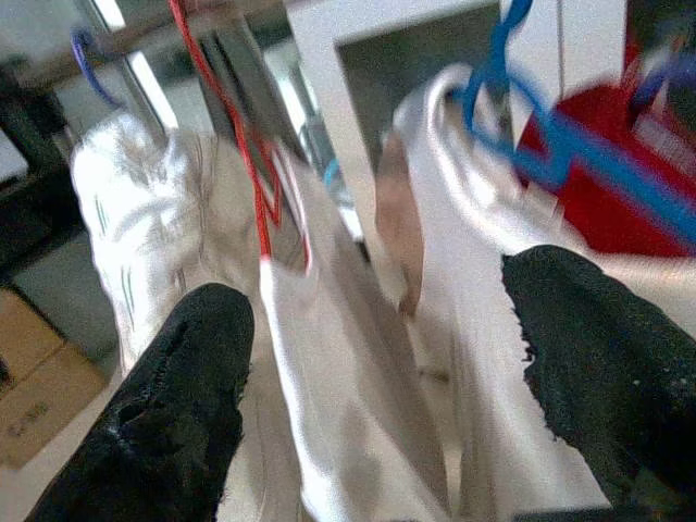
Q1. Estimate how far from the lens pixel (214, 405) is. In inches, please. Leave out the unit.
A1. 3.1

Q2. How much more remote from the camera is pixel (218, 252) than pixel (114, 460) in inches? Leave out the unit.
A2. 10.5

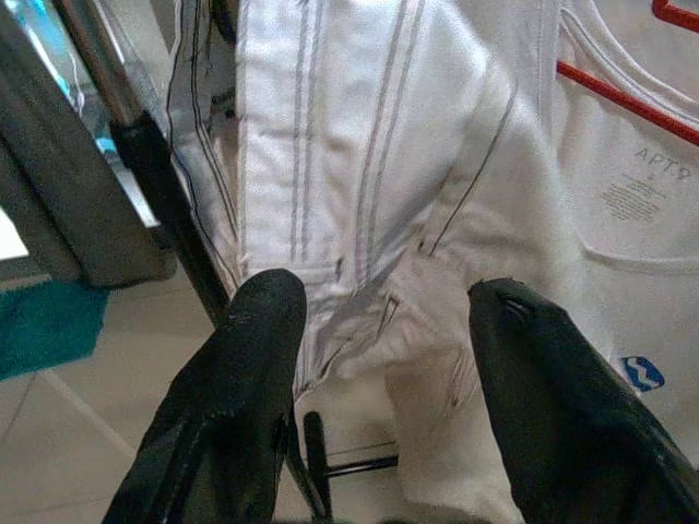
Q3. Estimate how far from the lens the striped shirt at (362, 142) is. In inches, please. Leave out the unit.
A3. 7.2

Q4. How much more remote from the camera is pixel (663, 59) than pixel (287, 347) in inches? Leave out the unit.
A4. 8.3

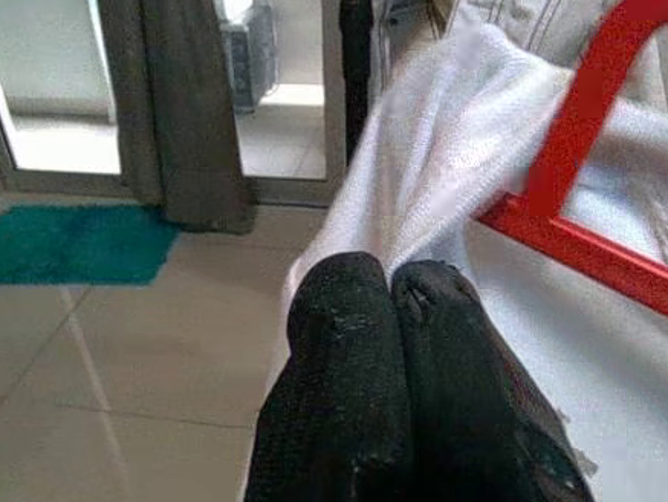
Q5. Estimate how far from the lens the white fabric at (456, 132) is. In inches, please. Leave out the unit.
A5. 4.3

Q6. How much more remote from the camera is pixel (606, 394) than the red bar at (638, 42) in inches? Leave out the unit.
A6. 1.0

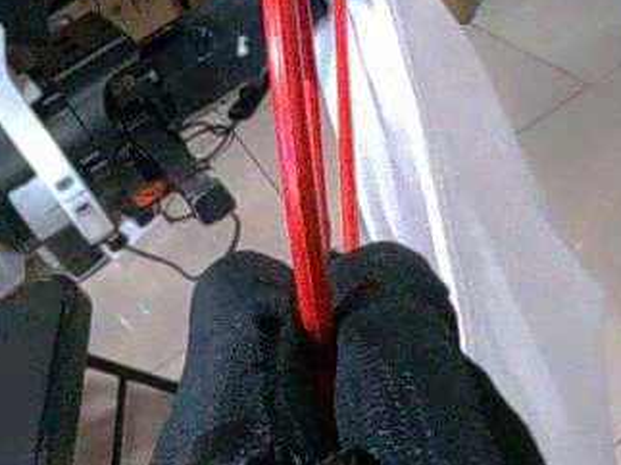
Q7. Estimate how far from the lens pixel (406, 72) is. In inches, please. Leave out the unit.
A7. 8.5

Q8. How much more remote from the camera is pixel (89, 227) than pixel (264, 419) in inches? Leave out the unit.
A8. 6.8

